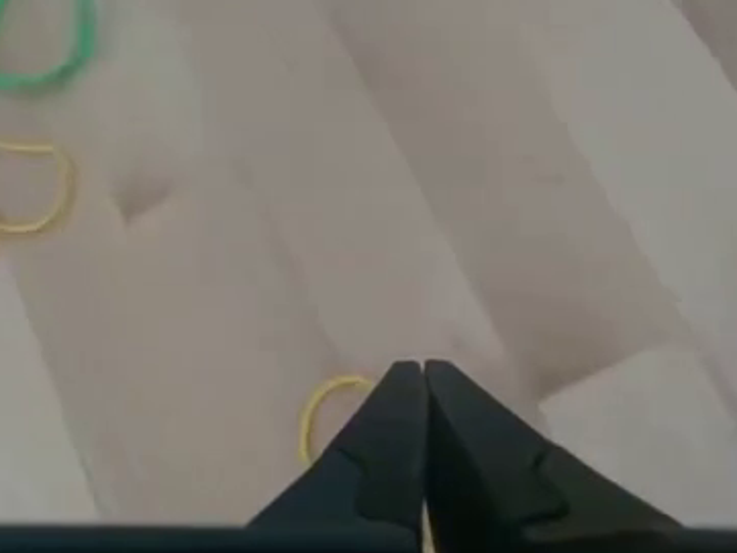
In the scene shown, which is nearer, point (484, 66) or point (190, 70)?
point (484, 66)

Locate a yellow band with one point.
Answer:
[323,417]

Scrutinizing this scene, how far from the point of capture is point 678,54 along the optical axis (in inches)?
7.81

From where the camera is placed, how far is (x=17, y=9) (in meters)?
0.254

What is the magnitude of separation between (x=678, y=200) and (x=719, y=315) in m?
0.034

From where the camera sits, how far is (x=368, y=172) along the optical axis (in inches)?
8.35

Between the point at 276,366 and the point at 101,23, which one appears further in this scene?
the point at 101,23

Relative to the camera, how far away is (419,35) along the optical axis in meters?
0.217

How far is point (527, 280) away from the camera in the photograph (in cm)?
19.6

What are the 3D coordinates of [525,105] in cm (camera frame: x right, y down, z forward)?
(4.8, -5.3, 20.5)

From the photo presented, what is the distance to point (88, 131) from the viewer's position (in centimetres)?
23.7

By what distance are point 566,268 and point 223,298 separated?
0.352 feet

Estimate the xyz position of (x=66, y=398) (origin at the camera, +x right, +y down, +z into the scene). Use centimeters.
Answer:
(-10.2, 4.1, 22.0)

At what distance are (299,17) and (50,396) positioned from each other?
0.509ft

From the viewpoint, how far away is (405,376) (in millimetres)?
99

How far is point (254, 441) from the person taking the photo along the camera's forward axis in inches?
8.02

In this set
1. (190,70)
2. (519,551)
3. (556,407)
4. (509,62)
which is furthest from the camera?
(190,70)

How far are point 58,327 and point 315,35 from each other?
0.438 feet
